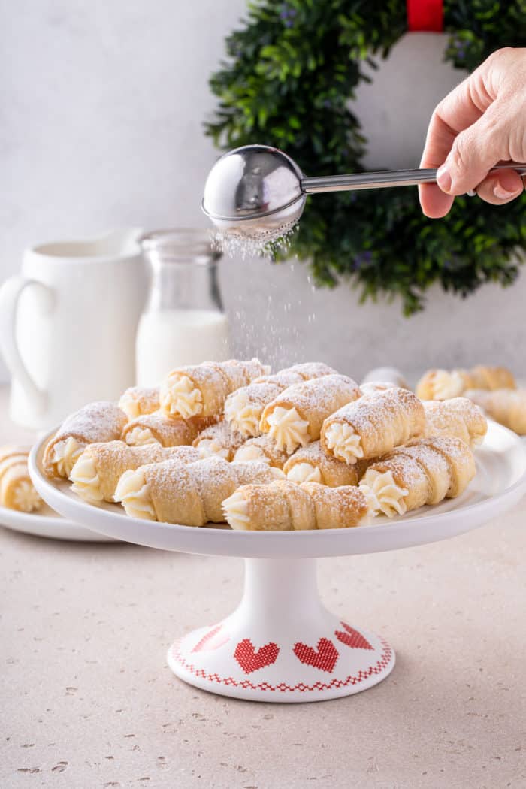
Could you tell me how long the cake stand base @ 282,642 is in the real world? A rough figure will do. ~12 centimetres
Determine whether the flaky pastry roll @ 186,488 is narrower than 1.9 centimetres. Answer yes or no. no
How wide does the hand have to open to take the glass milk bottle @ 179,305? A rough figure will do. ~6 centimetres
The flaky pastry roll @ 186,488 length? A rough figure will do. ~9 centimetres
